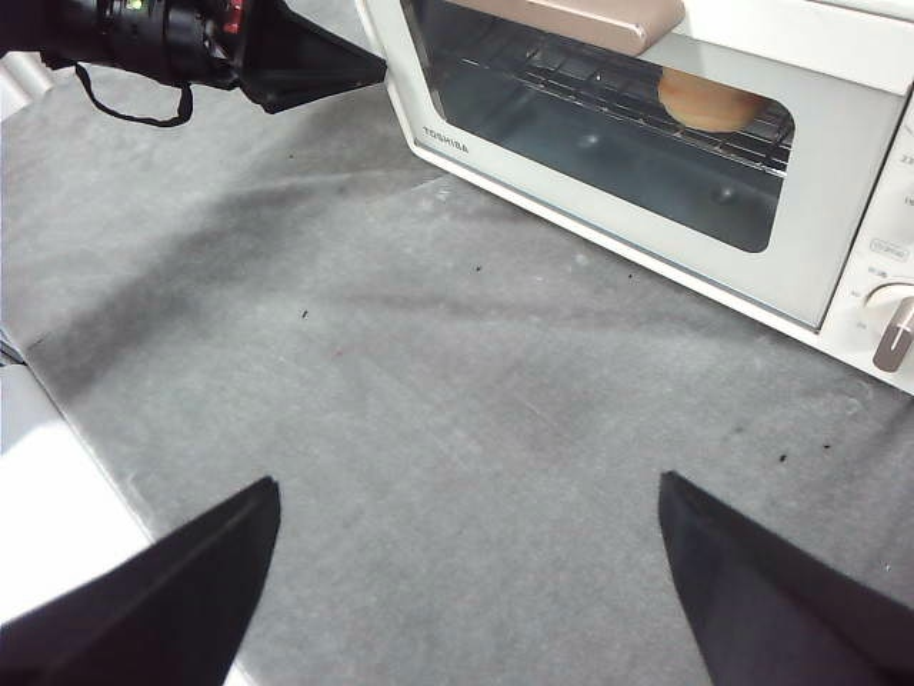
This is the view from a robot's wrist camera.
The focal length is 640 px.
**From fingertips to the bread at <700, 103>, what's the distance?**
About 0.245 m.

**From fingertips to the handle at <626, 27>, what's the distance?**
About 0.182 m.

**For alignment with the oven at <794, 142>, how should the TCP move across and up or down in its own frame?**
Right by 0.124 m, up by 0.054 m.

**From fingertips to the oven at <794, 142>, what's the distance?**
About 0.205 m.

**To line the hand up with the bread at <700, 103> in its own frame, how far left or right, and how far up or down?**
Right by 0.106 m, up by 0.066 m.

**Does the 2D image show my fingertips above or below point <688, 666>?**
Above.

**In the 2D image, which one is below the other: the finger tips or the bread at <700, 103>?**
The finger tips.

